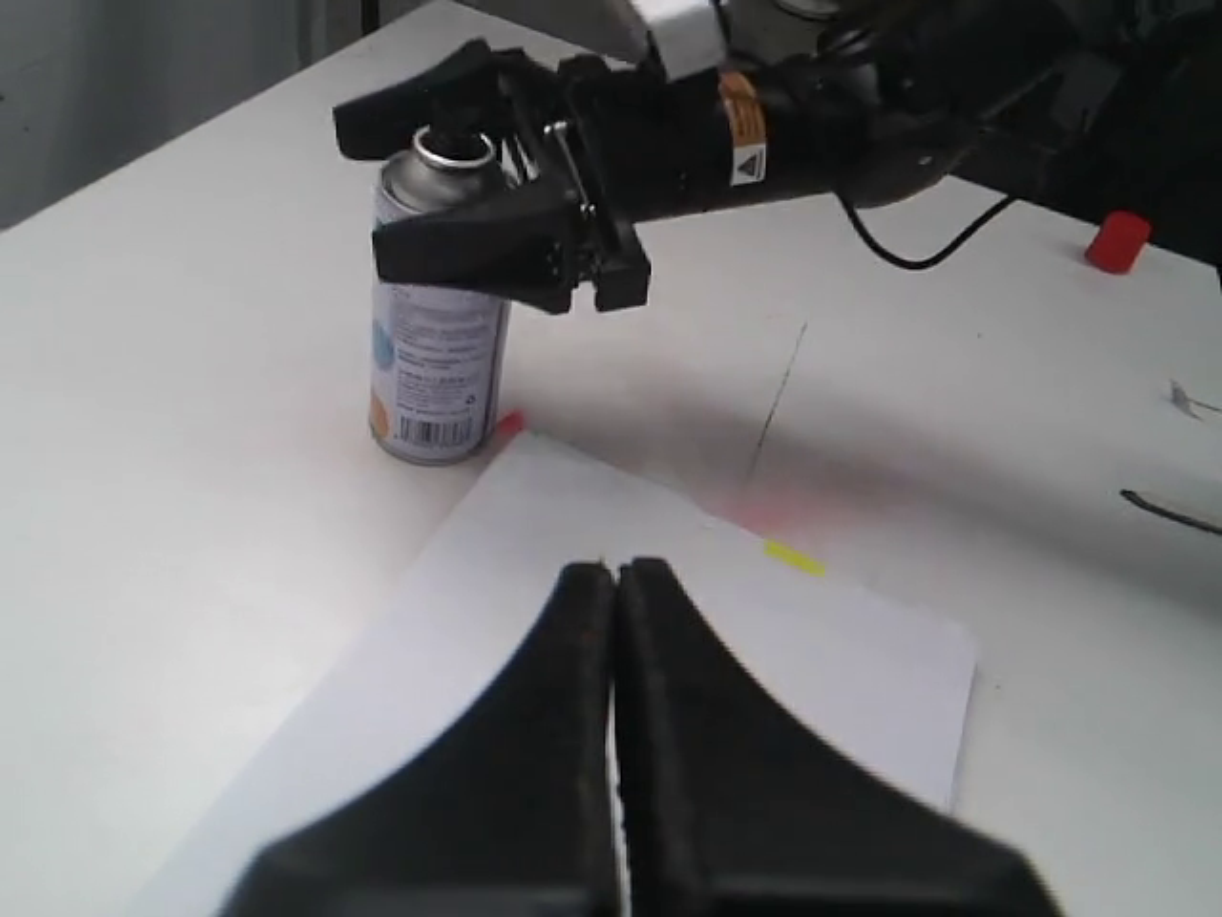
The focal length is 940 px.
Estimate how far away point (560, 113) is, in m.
0.36
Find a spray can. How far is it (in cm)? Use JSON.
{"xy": [442, 365], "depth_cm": 39.7}
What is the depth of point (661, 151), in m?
0.35
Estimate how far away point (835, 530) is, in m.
0.47
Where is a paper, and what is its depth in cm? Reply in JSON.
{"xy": [764, 652], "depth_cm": 40.0}
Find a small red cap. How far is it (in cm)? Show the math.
Position in the image: (1117, 237)
Opposite edges: (1098, 230), (1139, 255)
Size in pixels = sqrt((1139 - 1098)^2 + (255 - 230)^2) = 48 px
Physical size ≈ 3.5 cm
Depth = focal length * physical size / size in pixels = 940 * 3.5 / 48 = 68.5 cm
